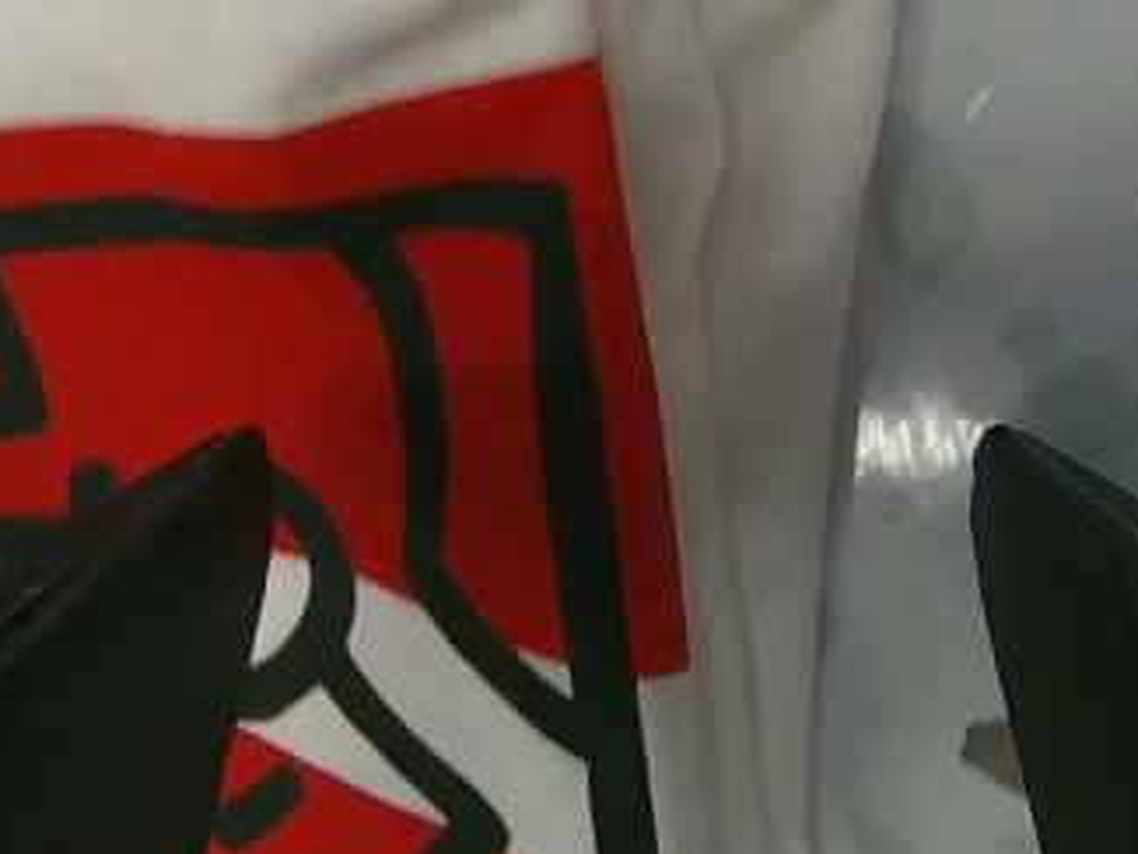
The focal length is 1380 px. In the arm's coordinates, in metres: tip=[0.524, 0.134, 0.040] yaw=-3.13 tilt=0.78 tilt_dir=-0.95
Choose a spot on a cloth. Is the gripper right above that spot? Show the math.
Cloth: at (365, 68)
Where the gripper would land: (617, 467)
Error right in the image ~ -0.020 m
Error up in the image ~ 0.043 m
Image right, in the arm's axes = (cos(yaw), sin(yaw)) = (cos(-3.13), sin(-3.13)) = (-1.000, -0.012)
Image up, in the arm's axes = (-sin(yaw), cos(yaw)) = (0.012, -1.000)
Move = error right * image right + error up * image up = -0.020 * (-1.000, -0.012) + 0.043 * (0.012, -1.000) = (0.021, -0.043) m
Goal = tip + move = (0.524, 0.134) + (0.021, -0.043) = (0.545, 0.091) m
Length of the move = sqrt(0.021**2 + (-0.043)**2) = 0.048 m
Lined up (within 0.02 m)? 0.048 >= 0.02, so no
